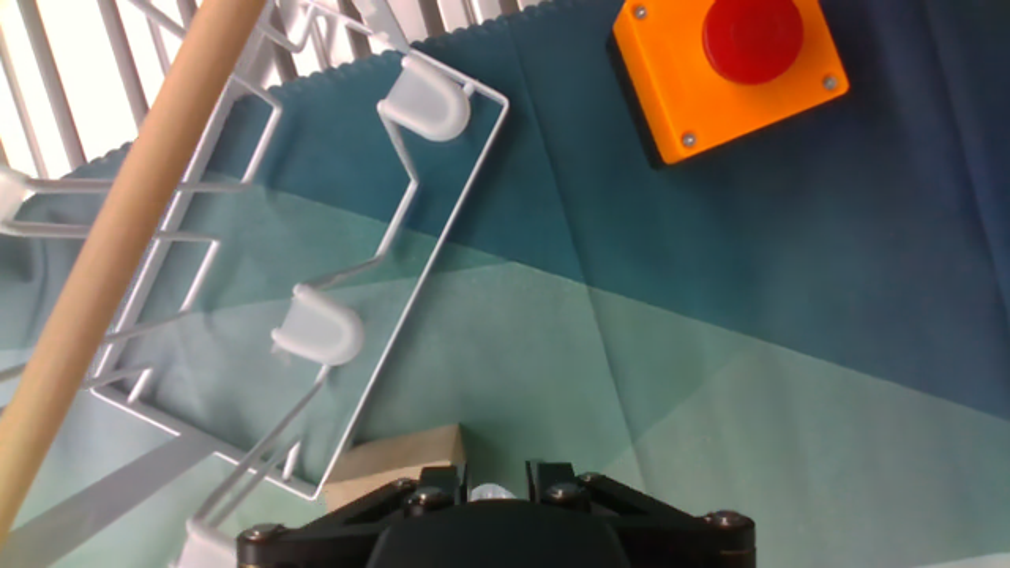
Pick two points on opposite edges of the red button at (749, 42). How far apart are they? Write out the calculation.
True size ≈ 3.9 cm
Opposite edges: (704, 42), (802, 42)
Apparent size = 802 − 704 = 98 px
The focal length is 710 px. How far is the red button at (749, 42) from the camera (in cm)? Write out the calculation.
Depth = focal length × true size / apparent size = 710 × 3.9 / 98 = 28.3 cm
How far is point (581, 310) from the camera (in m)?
0.377
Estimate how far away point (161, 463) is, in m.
0.335
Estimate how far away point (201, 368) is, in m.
0.378
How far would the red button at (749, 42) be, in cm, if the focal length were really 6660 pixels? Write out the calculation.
Depth = focal length × true size / apparent size = 6660 × 3.9 / 98 = 265.0 cm
